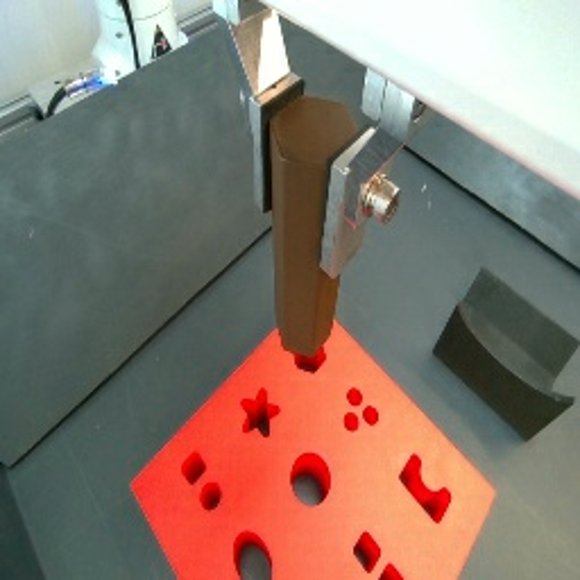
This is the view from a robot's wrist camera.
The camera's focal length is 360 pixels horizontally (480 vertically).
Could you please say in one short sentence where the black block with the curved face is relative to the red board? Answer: The black block is next to the red board, on its right.
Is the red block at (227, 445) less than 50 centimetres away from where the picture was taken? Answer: yes
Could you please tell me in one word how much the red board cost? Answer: Unknown
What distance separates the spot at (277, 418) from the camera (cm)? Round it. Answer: 34 centimetres
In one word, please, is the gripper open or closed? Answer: Closed
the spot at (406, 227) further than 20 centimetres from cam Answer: yes
